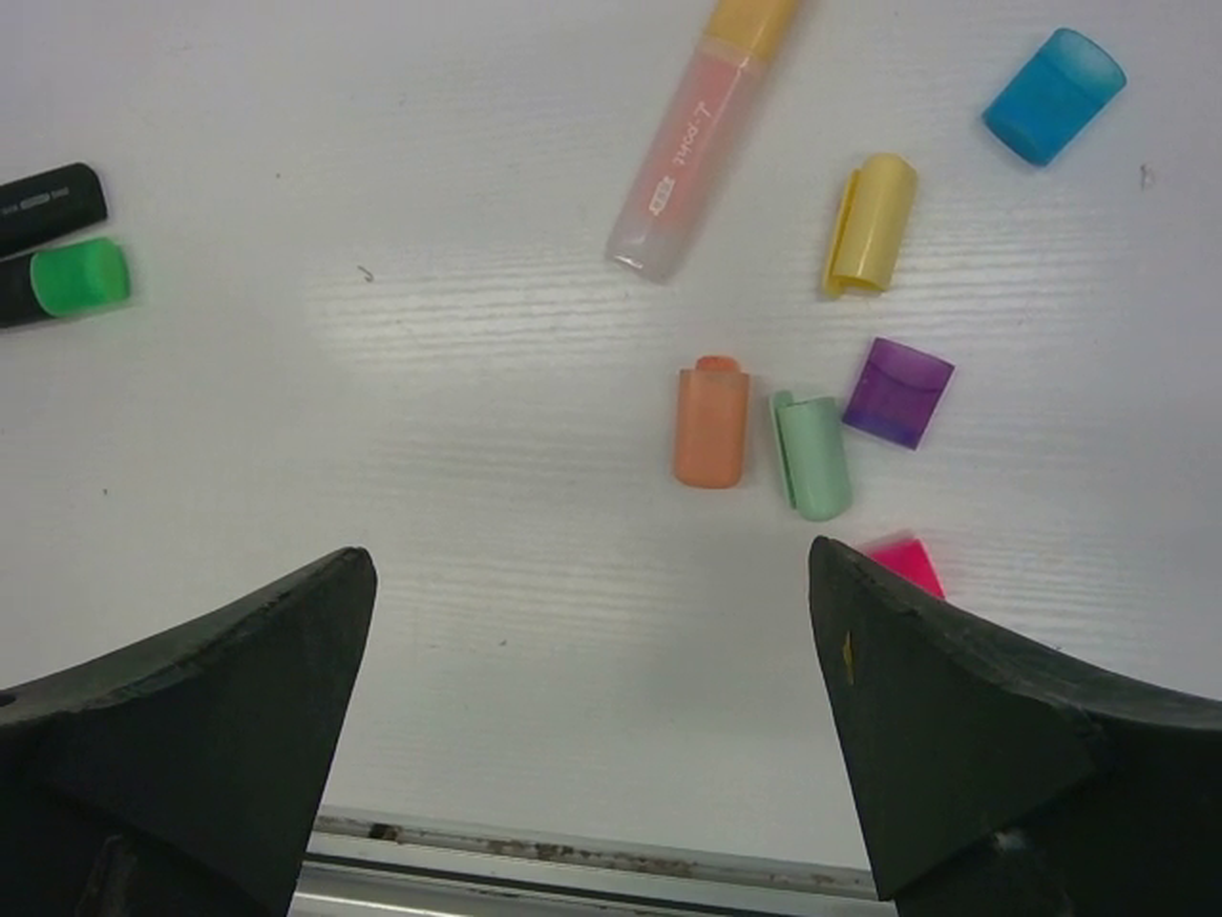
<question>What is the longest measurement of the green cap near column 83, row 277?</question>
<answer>about 1.5 inches</answer>
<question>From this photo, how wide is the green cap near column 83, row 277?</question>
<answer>about 1.0 inches</answer>
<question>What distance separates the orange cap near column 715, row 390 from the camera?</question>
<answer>about 9.9 inches</answer>
